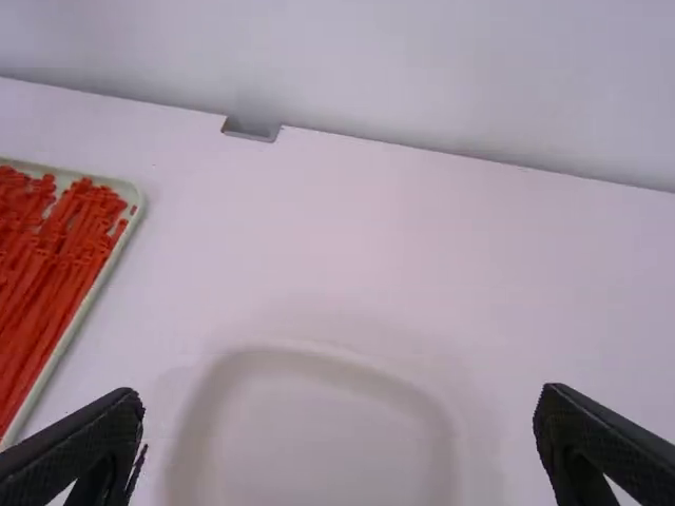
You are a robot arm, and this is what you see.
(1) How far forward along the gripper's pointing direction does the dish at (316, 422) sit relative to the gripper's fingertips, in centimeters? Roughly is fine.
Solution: 15cm
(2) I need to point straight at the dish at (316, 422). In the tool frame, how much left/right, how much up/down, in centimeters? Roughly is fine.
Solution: left: 2cm; down: 17cm
